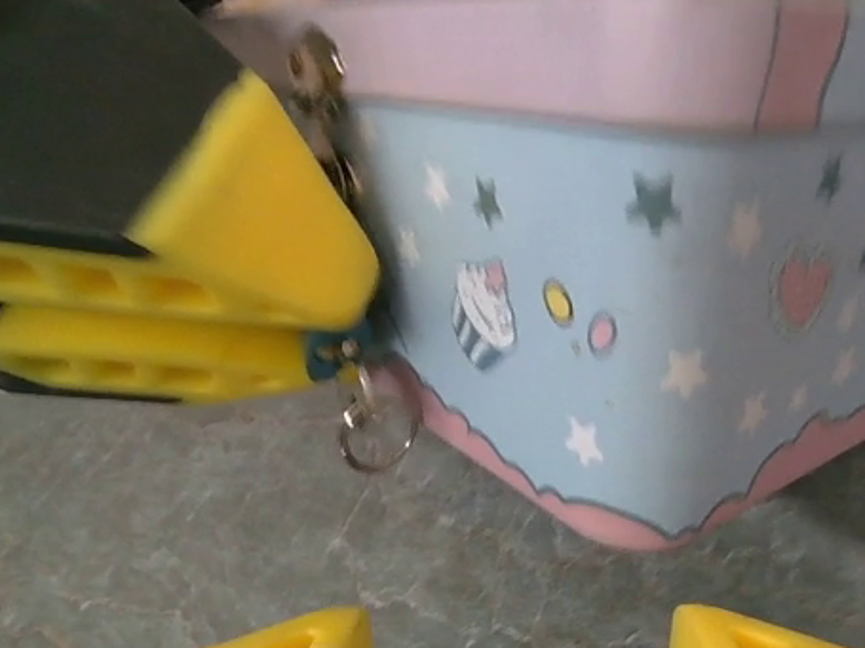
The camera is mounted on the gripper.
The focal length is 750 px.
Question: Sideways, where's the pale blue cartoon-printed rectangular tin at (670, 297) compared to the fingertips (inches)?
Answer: 0.7 inches right

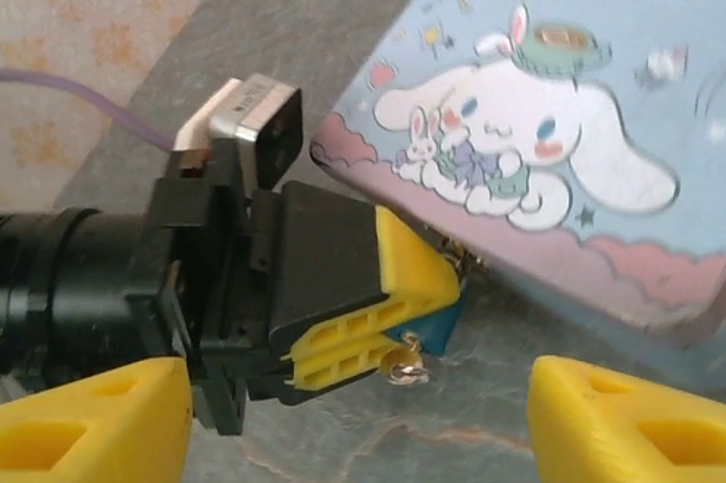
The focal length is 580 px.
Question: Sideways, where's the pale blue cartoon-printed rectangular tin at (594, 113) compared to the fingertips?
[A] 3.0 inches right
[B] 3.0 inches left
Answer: A

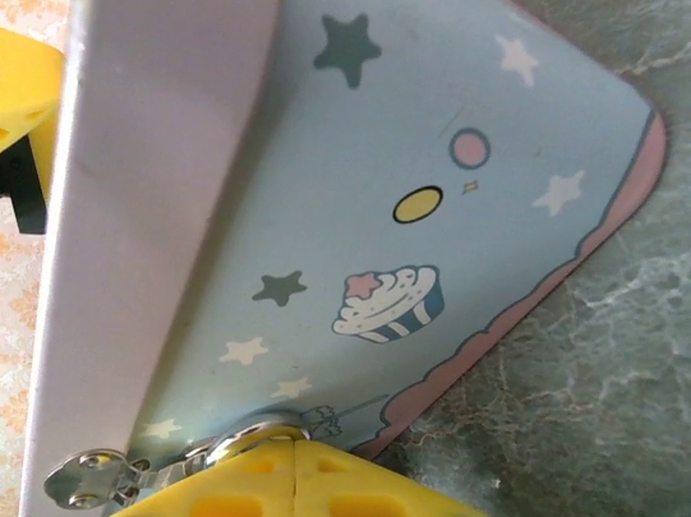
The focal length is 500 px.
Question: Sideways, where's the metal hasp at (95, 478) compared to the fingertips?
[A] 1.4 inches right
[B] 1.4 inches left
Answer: B

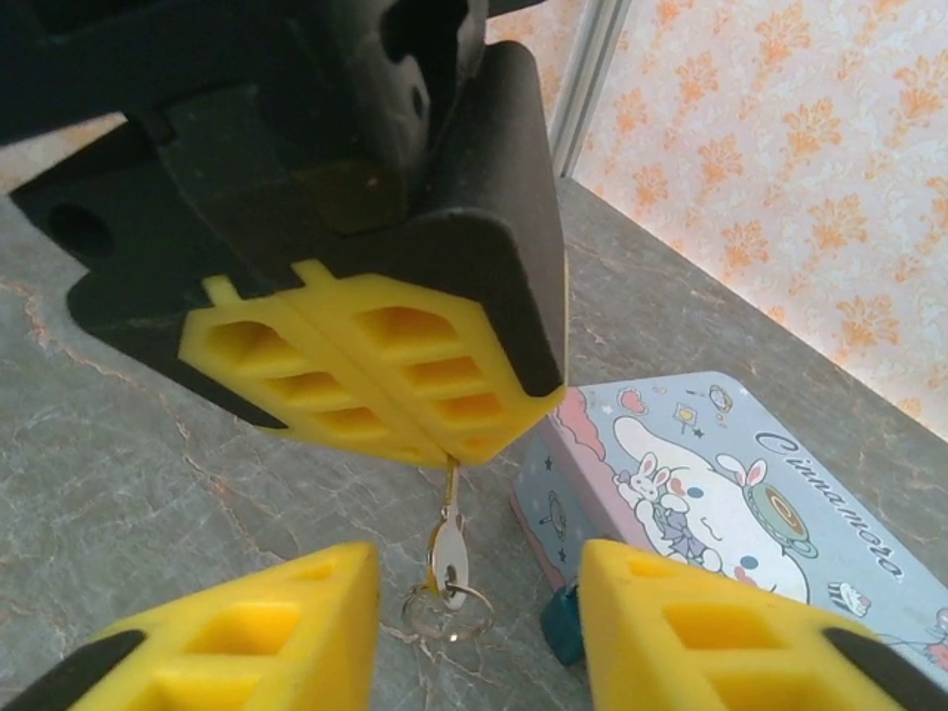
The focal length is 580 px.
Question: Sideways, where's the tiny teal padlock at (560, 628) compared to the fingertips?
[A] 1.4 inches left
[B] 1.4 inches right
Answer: B

